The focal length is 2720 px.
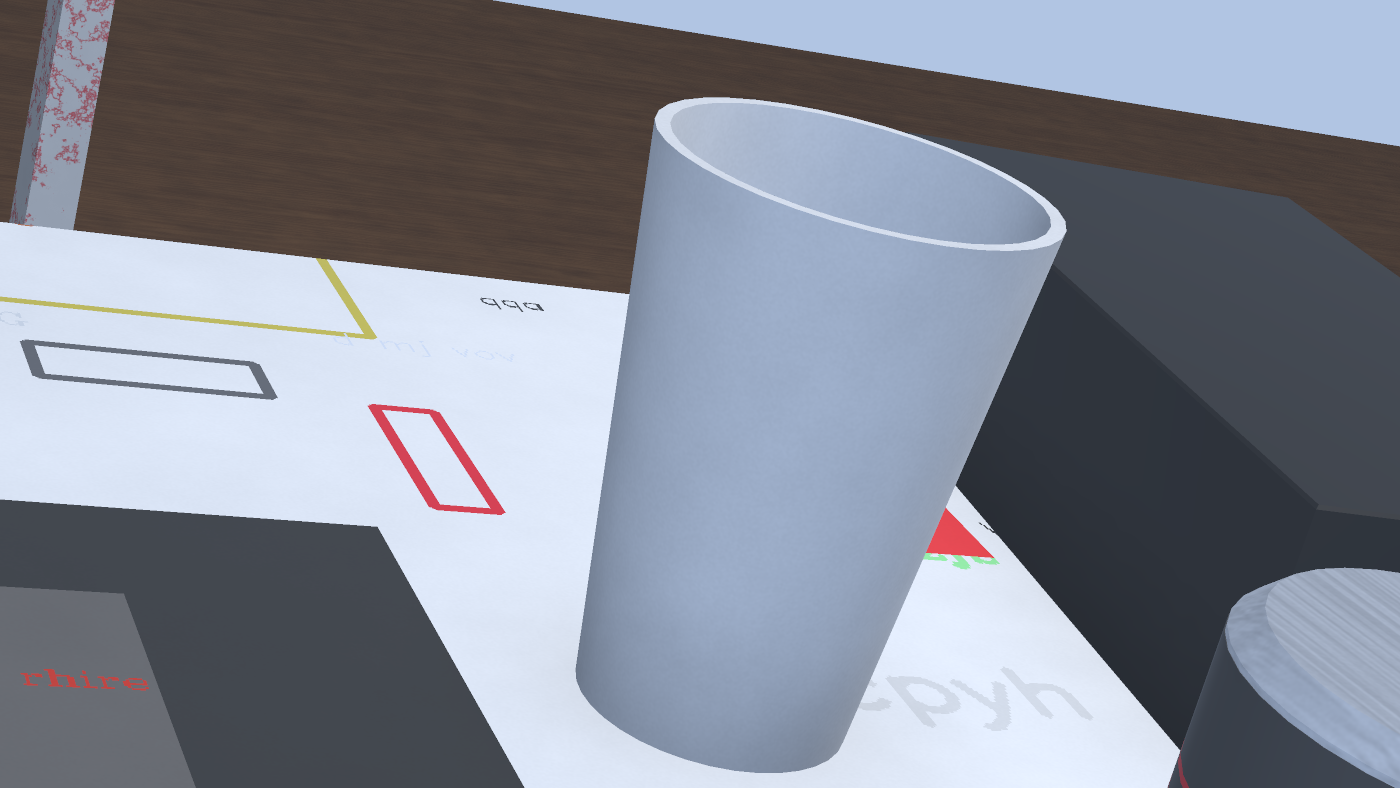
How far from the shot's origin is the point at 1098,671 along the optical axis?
613 mm

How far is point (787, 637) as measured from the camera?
0.512 meters

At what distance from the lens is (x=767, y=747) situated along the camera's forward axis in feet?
1.718

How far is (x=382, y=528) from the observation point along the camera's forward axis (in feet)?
1.928

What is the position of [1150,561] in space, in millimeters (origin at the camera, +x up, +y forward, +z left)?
(-37, 604, -100)

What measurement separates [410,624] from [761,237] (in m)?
0.122

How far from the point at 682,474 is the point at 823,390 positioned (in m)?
0.034

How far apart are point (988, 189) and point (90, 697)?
19.8 centimetres

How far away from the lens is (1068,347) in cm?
65.2

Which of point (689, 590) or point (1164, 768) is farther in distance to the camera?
point (1164, 768)

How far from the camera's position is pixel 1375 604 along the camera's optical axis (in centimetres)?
37.9

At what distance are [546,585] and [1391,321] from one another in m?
0.247

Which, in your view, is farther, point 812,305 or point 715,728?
point 715,728

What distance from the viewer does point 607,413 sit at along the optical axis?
0.687m

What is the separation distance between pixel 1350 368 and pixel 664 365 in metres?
0.217

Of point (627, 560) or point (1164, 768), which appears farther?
point (1164, 768)

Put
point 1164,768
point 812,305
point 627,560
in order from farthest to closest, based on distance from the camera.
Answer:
point 1164,768
point 627,560
point 812,305

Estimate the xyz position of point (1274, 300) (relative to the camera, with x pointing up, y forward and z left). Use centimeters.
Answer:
(2.4, 68.7, -14.5)

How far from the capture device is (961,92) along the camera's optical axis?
5.454m

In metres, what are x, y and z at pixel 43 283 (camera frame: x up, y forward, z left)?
(0.027, 0.672, 0.162)

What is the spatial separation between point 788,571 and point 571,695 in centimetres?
5.9

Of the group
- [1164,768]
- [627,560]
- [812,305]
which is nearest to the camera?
[812,305]

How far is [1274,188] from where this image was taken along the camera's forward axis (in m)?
5.360
